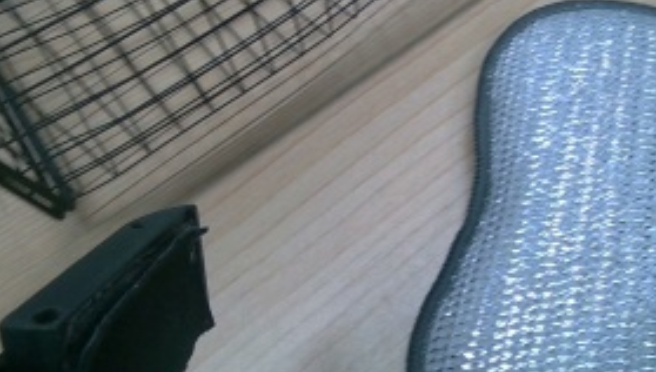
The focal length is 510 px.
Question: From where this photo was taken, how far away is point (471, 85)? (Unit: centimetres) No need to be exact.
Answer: The estimated depth of point (471, 85) from the camera is 18cm.

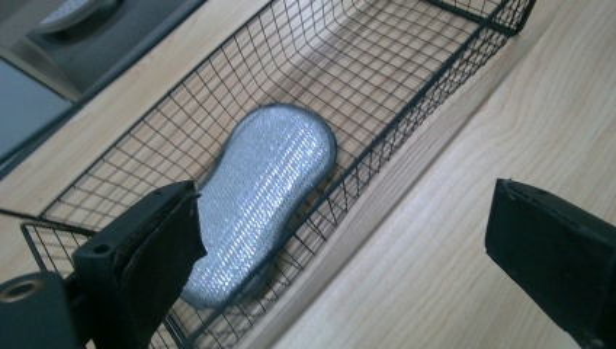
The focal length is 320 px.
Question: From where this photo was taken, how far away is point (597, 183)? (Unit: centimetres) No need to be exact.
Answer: The estimated depth of point (597, 183) from the camera is 21cm.

